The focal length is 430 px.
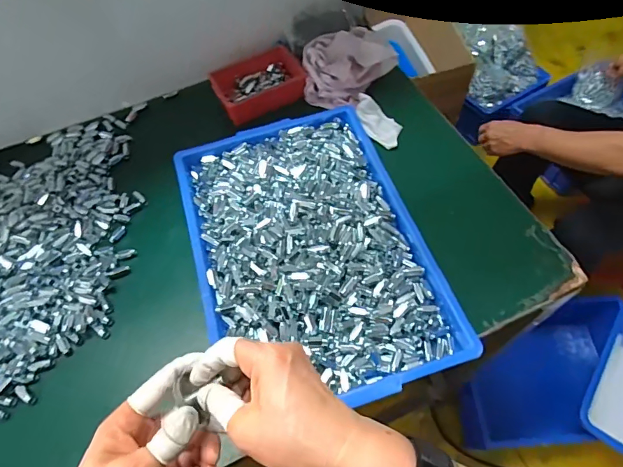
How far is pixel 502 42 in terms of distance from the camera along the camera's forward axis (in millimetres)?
1574

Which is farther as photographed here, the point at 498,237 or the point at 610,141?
the point at 610,141

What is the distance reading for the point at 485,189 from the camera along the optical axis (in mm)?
622

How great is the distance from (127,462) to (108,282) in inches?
14.41

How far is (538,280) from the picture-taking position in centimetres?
55.5

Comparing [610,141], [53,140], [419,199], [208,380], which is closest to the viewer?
[208,380]

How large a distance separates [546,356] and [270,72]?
105.9cm

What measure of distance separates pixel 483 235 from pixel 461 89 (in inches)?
32.67

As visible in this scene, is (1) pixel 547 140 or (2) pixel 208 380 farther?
(1) pixel 547 140

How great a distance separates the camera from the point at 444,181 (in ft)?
2.142

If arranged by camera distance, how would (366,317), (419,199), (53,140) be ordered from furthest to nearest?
(53,140)
(419,199)
(366,317)

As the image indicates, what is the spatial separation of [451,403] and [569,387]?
0.311 m

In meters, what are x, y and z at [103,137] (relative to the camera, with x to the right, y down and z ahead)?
(-0.358, -0.166, 0.734)

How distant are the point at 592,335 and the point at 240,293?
110.6 cm

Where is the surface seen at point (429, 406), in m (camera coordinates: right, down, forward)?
(0.339, 0.497, 1.222)

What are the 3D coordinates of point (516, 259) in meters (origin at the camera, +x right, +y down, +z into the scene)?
(0.277, 0.035, 0.576)

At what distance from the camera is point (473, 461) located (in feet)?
3.961

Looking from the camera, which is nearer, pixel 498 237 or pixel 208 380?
pixel 208 380

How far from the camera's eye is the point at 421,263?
1.784ft

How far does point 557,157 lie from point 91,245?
3.209 feet

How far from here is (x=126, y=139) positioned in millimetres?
731

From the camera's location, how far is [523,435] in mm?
1157

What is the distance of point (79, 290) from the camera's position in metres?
0.574
